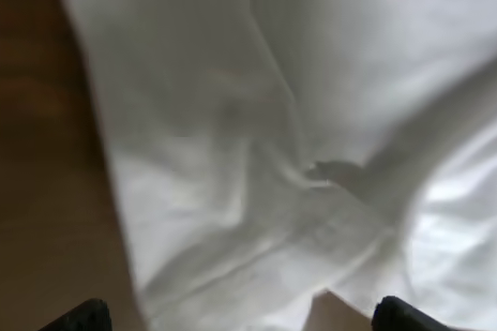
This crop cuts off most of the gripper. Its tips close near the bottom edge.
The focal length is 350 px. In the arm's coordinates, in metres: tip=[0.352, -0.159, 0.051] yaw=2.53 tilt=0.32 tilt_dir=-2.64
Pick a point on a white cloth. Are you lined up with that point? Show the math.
White cloth: pixel (342, 134)
Where the gripper would land: (222, 247)
Error right in the image ~ 0.050 m
Error up in the image ~ 0.049 m
Image right, in the arm's axes = (cos(yaw), sin(yaw)) = (cos(2.53), sin(2.53)) = (-0.819, 0.574)
Image up, in the arm's axes = (-sin(yaw), cos(yaw)) = (-0.574, -0.819)
Move = error right * image right + error up * image up = 0.050 * (-0.819, 0.574) + 0.049 * (-0.574, -0.819) = (-0.069, -0.011) m
Target = tip + move = (0.352, -0.159) + (-0.069, -0.011) = (0.283, -0.170) m
Distance to move = sqrt((-0.069)**2 + (-0.011)**2) = 0.070 m
Lined up (within 0.02 m)? 0.070 >= 0.02, so no
